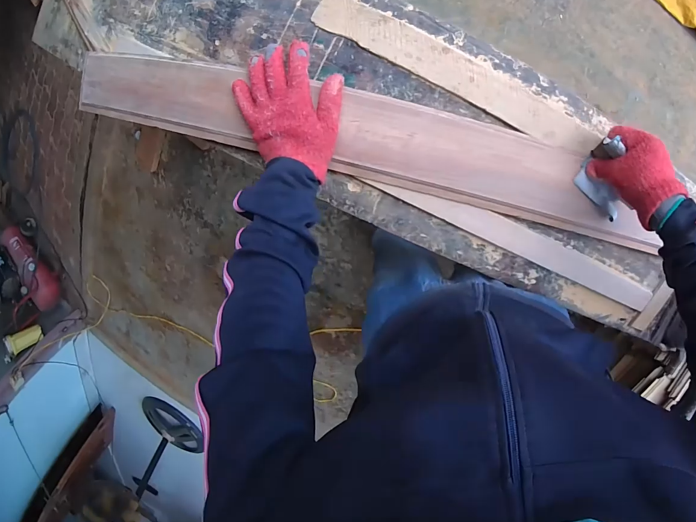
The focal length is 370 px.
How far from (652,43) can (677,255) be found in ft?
3.630

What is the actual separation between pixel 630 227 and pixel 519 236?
0.542 ft

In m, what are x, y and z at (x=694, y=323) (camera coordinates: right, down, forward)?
(0.337, 0.079, 0.249)

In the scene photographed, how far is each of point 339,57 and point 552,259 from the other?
0.388 meters

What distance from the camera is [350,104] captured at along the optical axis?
1.312 feet

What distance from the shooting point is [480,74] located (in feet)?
1.204

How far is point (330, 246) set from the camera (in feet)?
4.322

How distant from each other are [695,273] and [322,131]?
422 mm

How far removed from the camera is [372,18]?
370mm

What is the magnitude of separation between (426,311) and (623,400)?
231mm

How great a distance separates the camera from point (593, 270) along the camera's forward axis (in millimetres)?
446

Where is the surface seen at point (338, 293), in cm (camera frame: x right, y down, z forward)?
(-3.8, 12.0, 136.9)

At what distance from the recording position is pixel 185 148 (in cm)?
128.0

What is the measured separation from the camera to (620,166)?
30.5cm

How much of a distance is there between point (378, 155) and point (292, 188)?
114mm

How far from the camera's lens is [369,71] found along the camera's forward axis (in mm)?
399

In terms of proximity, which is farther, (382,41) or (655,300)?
(655,300)

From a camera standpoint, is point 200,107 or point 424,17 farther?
point 200,107

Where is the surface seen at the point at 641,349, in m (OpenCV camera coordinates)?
(0.683, 0.245, 0.675)

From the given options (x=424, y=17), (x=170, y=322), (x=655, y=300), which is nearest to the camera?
(x=424, y=17)

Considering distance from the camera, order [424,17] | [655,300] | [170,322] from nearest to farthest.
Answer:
1. [424,17]
2. [655,300]
3. [170,322]

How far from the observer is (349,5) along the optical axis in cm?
36.9
